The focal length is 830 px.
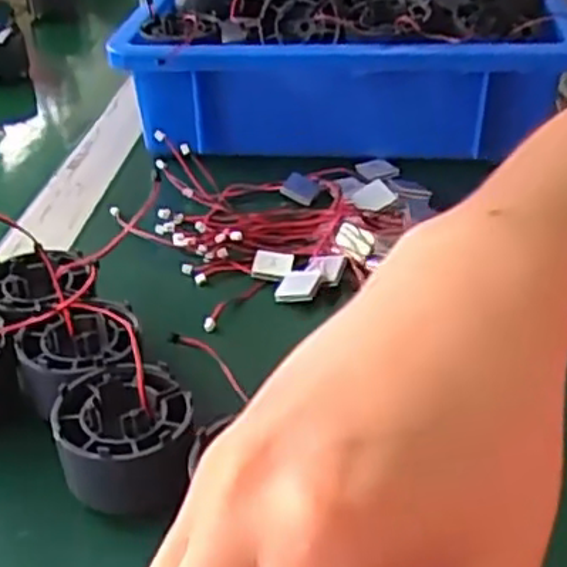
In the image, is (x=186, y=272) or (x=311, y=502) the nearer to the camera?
(x=311, y=502)

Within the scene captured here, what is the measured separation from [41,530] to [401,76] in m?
0.338

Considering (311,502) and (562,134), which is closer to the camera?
(311,502)

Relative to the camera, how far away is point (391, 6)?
528mm

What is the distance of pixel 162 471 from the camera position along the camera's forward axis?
30.5cm

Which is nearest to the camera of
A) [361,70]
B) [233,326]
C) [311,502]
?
[311,502]

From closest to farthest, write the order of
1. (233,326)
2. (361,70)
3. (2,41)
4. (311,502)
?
(311,502)
(233,326)
(361,70)
(2,41)

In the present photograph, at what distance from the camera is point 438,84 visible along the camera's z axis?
505mm

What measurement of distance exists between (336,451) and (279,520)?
0.058ft

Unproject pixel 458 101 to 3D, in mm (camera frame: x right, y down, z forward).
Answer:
(104, -108, 515)

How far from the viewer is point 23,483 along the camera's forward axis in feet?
1.041

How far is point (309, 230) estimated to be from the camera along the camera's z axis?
469mm

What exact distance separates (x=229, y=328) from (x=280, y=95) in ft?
0.589

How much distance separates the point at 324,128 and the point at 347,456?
0.401 meters

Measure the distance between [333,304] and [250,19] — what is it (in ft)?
0.772

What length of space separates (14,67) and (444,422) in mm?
647

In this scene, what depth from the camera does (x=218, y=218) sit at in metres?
0.480

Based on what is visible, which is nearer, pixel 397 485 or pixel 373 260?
pixel 397 485

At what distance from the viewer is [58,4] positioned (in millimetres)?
891

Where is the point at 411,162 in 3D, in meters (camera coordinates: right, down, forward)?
(0.082, -0.077, 0.550)

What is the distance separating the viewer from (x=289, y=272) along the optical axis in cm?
43.4

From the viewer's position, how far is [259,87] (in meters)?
0.514

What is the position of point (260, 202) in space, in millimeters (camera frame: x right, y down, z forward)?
(-14, -49, 507)
